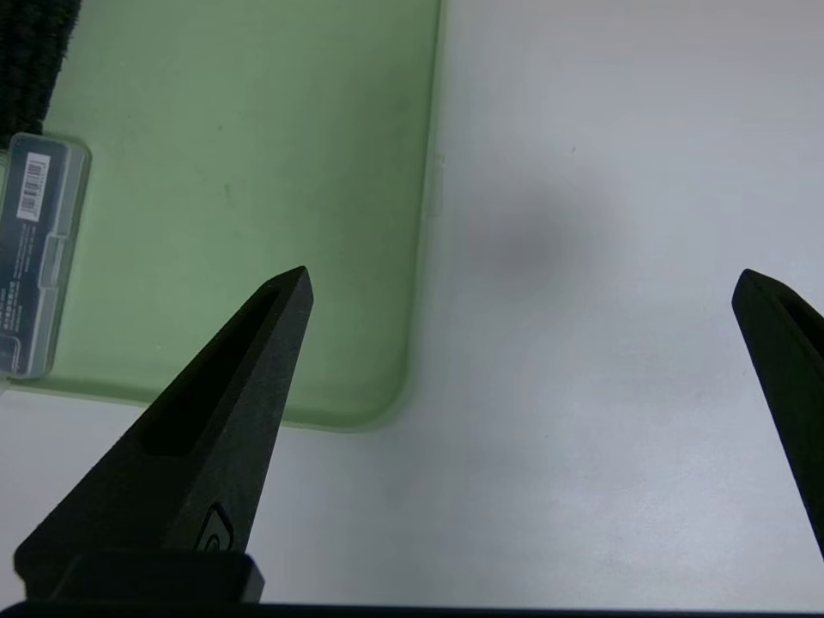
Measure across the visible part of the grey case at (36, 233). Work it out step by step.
Actual span ≈ 12.7 cm
Edge pixels: (11, 378), (53, 136)
Span in pixels = √((53 - 11)² + (378 - 136)²) = 246 px
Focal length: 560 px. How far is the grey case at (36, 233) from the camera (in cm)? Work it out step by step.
Depth = focal length · actual span / span in pixels = 560 · 12.7 / 246 = 28.9 cm
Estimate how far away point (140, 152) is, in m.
0.294
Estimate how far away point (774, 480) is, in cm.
25.5
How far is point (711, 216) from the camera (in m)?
0.260
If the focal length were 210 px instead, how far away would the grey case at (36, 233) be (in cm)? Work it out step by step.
Depth = focal length · actual span / span in pixels = 210 · 12.7 / 246 = 10.8 cm
